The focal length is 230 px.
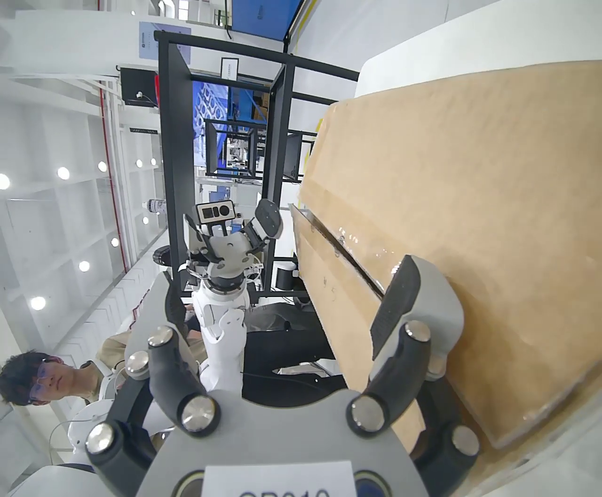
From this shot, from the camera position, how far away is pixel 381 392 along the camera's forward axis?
6.0 centimetres

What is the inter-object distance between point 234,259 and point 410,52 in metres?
0.446

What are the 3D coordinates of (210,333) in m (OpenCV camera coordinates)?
(-0.168, 0.167, 0.447)

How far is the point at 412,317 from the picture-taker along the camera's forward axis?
0.073 meters

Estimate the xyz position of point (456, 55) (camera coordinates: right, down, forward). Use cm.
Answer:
(20.9, -25.4, 27.2)

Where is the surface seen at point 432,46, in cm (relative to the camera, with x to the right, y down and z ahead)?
(20.1, -29.9, 30.8)

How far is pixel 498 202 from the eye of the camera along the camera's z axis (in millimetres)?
80

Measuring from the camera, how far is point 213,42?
0.517m

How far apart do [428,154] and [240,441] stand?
0.137 m

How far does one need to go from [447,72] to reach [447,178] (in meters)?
0.310

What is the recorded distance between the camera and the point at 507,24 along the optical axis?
20.6 centimetres

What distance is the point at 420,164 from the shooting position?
0.117 metres

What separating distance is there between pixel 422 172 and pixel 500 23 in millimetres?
282

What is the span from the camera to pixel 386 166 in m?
0.144

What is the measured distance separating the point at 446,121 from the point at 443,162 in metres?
0.020

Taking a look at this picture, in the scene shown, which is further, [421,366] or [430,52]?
[430,52]

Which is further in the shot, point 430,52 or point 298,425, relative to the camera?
point 430,52

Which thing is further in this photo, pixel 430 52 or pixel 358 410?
pixel 430 52

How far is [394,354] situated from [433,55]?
1.423ft

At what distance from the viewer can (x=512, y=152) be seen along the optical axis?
7.6cm

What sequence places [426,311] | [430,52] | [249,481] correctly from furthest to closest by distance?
[430,52] → [426,311] → [249,481]

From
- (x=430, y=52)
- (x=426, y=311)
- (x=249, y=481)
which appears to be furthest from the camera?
(x=430, y=52)

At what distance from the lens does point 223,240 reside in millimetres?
327
